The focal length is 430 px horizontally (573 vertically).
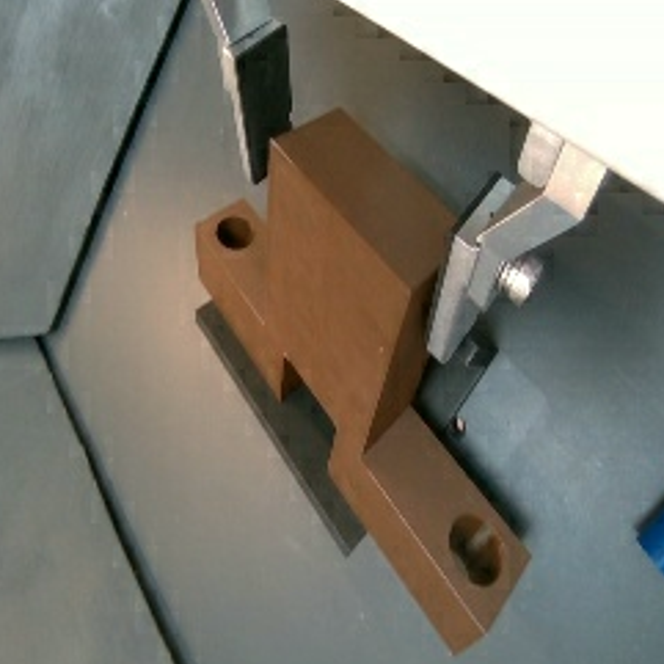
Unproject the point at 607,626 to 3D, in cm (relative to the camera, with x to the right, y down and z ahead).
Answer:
(10.6, 8.5, 16.6)

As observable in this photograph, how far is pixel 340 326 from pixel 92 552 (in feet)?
0.812

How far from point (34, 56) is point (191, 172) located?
0.407 feet

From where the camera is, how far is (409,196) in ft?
0.426

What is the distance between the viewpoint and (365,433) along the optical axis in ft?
0.505

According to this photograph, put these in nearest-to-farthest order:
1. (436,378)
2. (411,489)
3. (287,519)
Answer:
(411,489), (436,378), (287,519)

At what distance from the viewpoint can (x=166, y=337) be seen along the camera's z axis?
28.7 centimetres

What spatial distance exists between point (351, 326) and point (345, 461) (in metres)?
0.055

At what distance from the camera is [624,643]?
0.536ft

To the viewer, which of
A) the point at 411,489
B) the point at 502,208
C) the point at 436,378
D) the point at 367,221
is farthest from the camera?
the point at 436,378

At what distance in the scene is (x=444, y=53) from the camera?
7.9 cm

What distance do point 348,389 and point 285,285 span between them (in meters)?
0.038

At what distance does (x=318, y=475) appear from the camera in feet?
0.626

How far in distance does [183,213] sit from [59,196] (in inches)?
4.26

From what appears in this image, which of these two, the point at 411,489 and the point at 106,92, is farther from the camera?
the point at 106,92

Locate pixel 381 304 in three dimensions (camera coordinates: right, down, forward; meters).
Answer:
(0.014, -0.006, 0.121)

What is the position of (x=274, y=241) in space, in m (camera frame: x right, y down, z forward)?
(-0.021, -0.025, 0.154)

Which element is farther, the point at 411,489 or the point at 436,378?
the point at 436,378

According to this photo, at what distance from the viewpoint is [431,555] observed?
15.0 centimetres

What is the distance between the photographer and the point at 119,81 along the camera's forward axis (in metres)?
0.294

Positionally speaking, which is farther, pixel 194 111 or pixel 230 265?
pixel 194 111

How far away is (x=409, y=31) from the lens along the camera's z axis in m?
0.082

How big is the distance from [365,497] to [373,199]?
9.1cm
